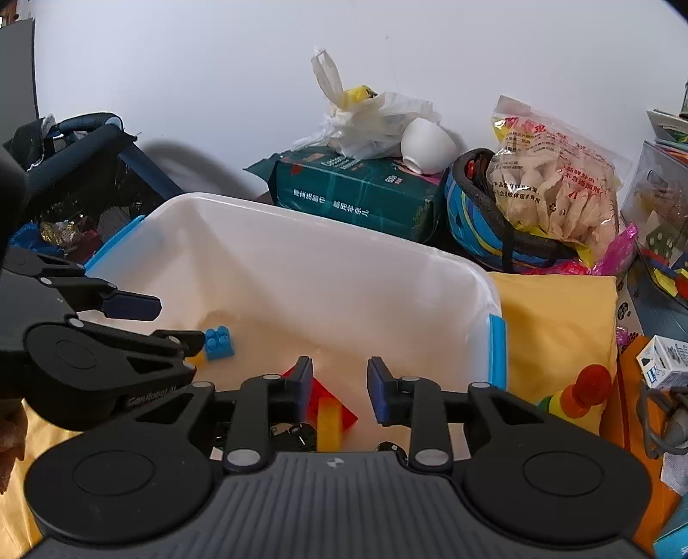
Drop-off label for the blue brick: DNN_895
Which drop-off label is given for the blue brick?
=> DNN_895
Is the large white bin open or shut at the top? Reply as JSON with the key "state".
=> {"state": "open"}
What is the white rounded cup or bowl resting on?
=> the dark green box
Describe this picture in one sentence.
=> A black gripper is held over a large white plastic bin with a few colourful small items inside, with bags, a box and other household clutter around it against a pale wall.
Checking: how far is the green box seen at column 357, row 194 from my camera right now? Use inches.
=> ~17.5 inches.
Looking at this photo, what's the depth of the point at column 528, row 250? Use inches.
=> ~14.6 inches.
